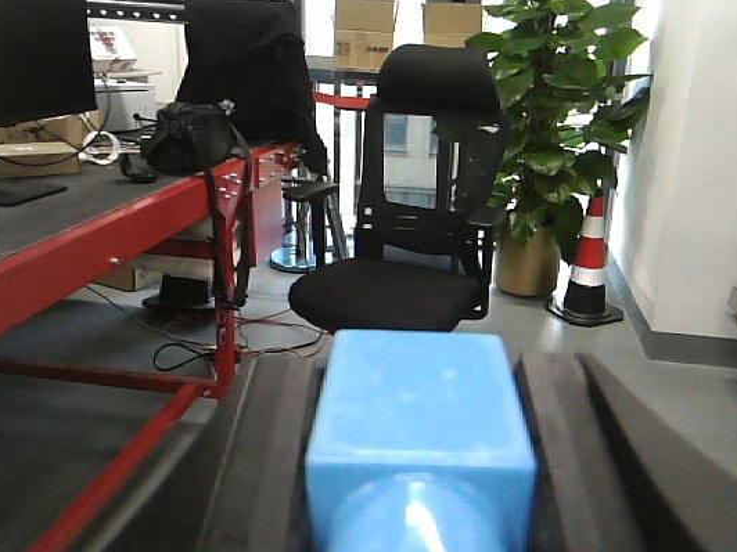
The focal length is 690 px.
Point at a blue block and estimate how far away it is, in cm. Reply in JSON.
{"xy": [421, 464], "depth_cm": 8.1}
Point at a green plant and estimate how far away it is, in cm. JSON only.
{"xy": [560, 90], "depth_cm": 263.1}
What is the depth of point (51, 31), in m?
1.503
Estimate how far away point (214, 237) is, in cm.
176.6
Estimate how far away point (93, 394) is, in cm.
211.1
